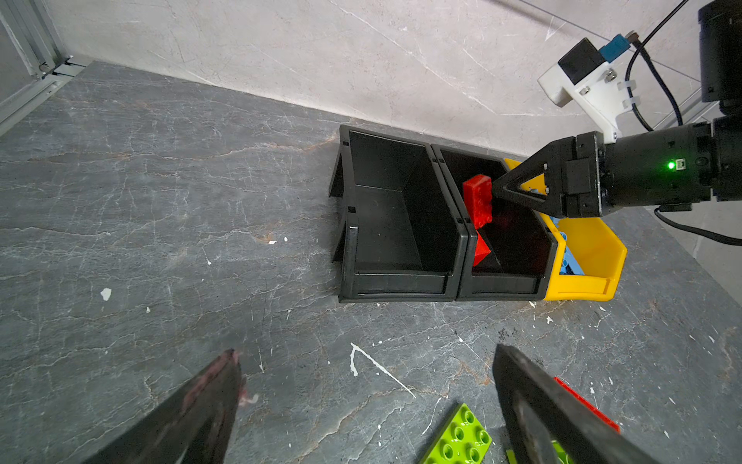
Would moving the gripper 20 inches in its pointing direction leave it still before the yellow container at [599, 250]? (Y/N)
N.
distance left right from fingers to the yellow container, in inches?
Right 12.4 inches.
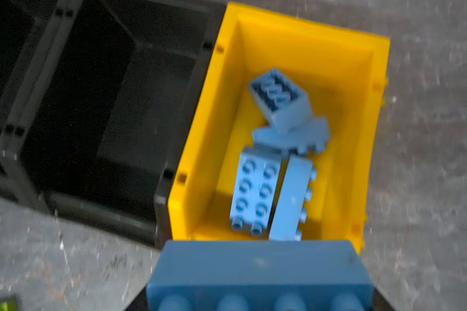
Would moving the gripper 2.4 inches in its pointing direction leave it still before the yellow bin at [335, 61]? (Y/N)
Y.
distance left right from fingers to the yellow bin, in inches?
Right 2.4 inches.
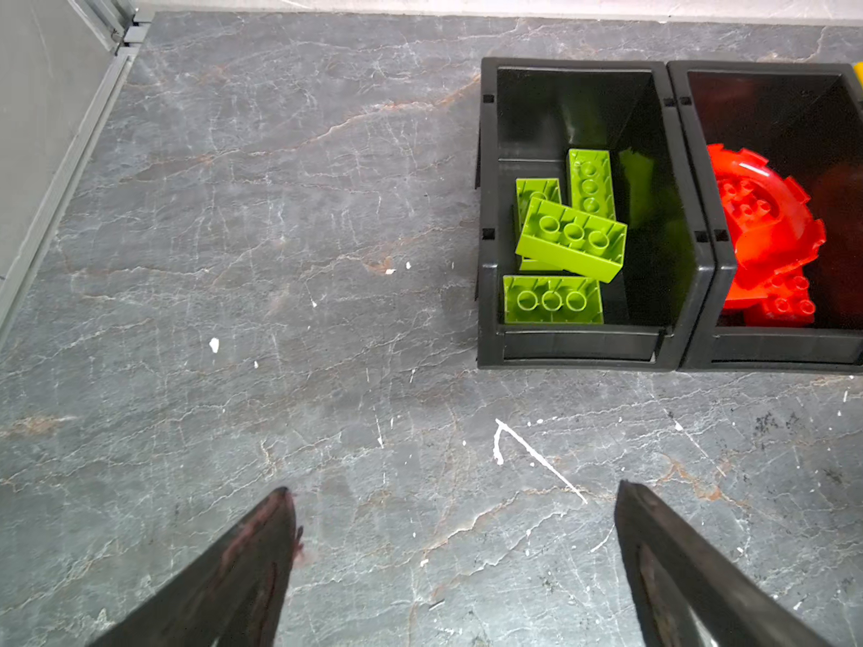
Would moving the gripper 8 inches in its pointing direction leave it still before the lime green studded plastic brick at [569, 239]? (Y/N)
N.
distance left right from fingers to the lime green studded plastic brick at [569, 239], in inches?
Right 2.8 inches.
